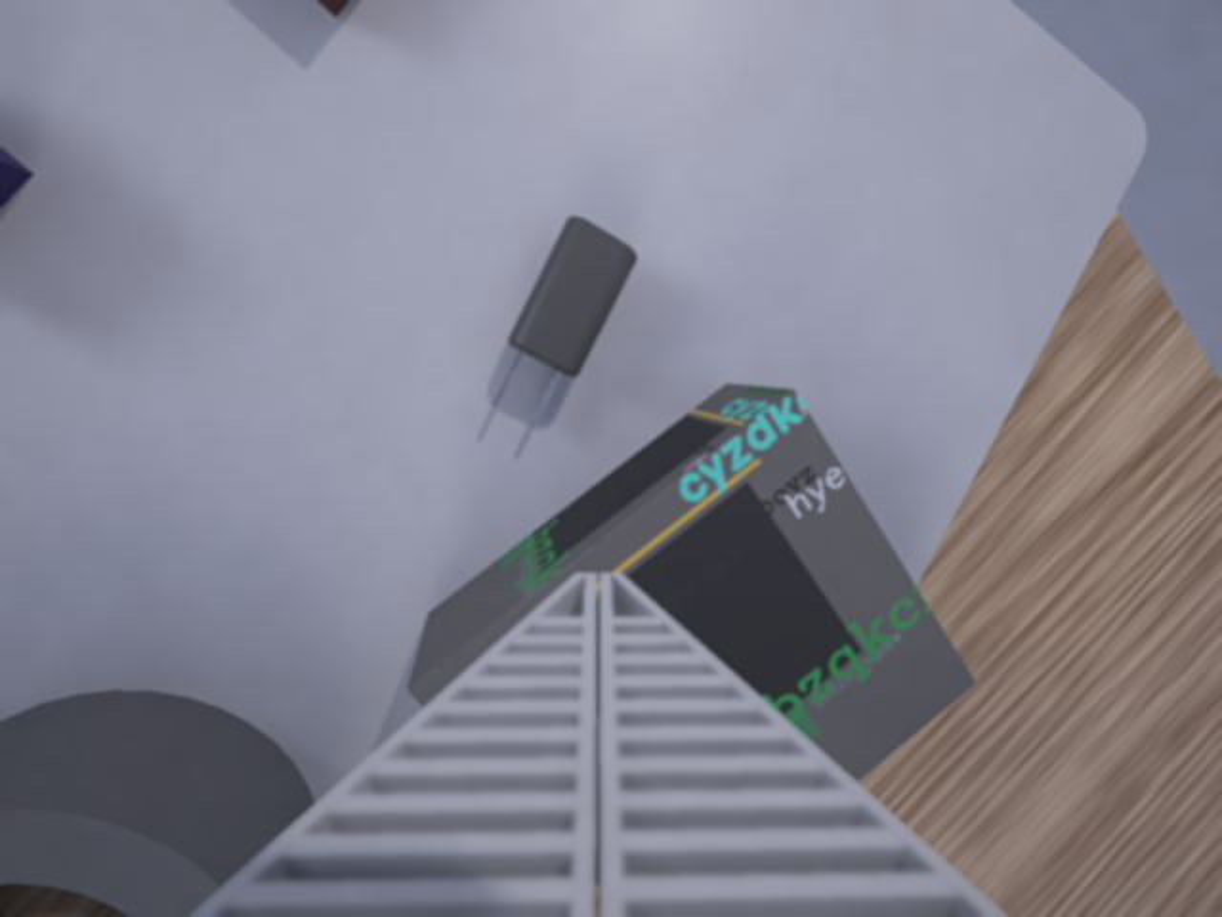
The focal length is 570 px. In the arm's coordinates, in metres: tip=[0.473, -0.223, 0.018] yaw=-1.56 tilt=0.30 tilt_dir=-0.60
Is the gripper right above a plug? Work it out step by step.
Plug: at (569, 302)
Where the gripper would land: (546, 477)
Gap right in the picture ≈ 0.006 m
Gap up in the picture ≈ 0.054 m
Picture right, in the arm's axes = (cos(yaw), sin(yaw)) = (cos(-1.56), sin(-1.56)) = (0.011, -1.000)
Picture up, in the arm's axes = (-sin(yaw), cos(yaw)) = (1.000, 0.011)
Move = gap right × picture right + gap up × picture up = 0.006 × (0.011, -1.000) + 0.054 × (1.000, 0.011) = (0.054, -0.005) m
Target = tip + move = (0.473, -0.223) + (0.054, -0.005) = (0.527, -0.228) m
Distance to move = √(0.054² + (-0.005)²) = 0.054 m
Lined up (within 0.02 m)? 0.054 ≥ 0.02, so no
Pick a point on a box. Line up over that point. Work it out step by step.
Box: at (736, 577)
Where the gripper would land: (546, 477)
Gap right in the picture ≈ 0.047 m
Gap up in the picture ≈ -0.020 m
Picture right, in the arm's axes = (cos(yaw), sin(yaw)) = (cos(-1.56), sin(-1.56)) = (0.011, -1.000)
Picture up, in the arm's axes = (-sin(yaw), cos(yaw)) = (1.000, 0.011)
Move = gap right × picture right + gap up × picture up = 0.047 × (0.011, -1.000) + (-0.020) × (1.000, 0.011) = (-0.019, -0.047) m
Target = tip + move = (0.473, -0.223) + (-0.019, -0.047) = (0.454, -0.270) m
Distance to move = √((-0.019)² + (-0.047)²) = 0.051 m
Lined up already (within 0.02 m)? 0.051 ≥ 0.02, so no
